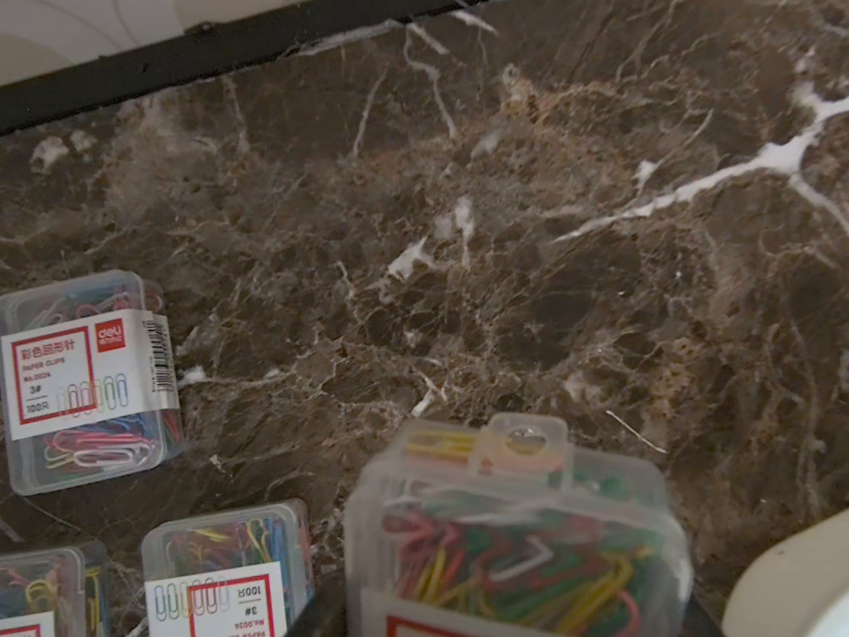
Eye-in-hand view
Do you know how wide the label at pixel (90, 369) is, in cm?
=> 3.5 cm.
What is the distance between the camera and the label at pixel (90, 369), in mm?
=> 185 mm.
